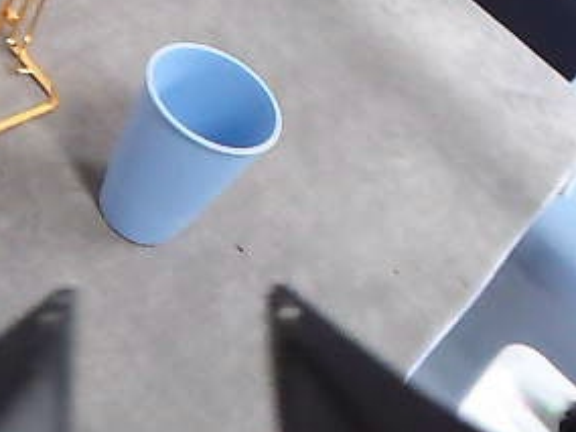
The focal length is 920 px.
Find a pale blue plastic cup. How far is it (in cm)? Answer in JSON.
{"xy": [189, 159], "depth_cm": 49.3}
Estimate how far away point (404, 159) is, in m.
0.74
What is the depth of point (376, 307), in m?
0.61
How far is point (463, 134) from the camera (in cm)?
80.0
